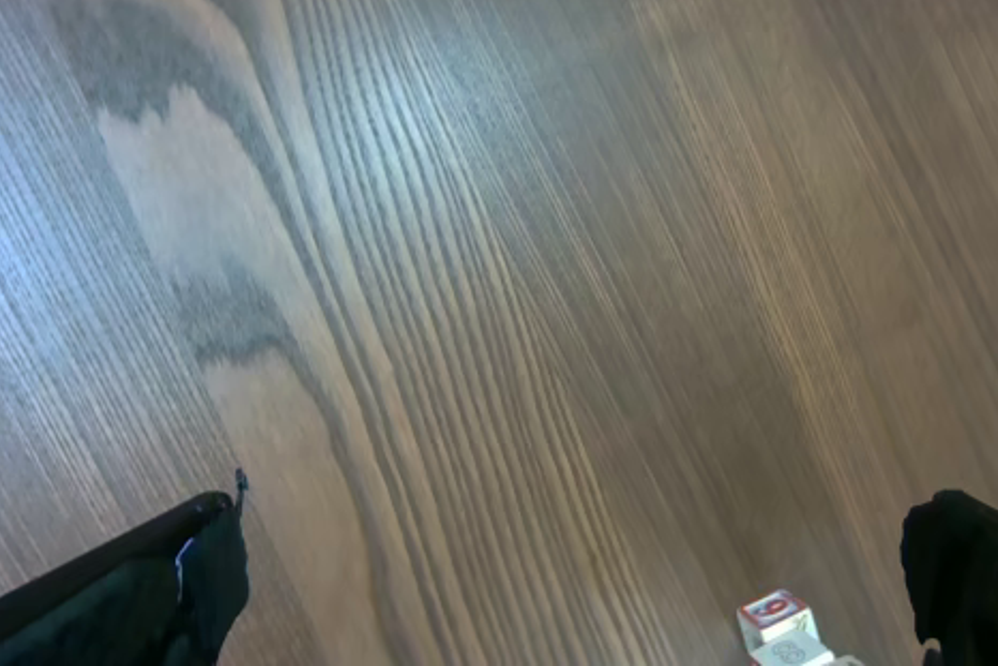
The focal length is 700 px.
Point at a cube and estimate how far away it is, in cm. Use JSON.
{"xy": [774, 615], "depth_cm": 35.3}
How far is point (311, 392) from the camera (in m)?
0.324
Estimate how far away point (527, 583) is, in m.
0.342
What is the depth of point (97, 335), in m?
0.304
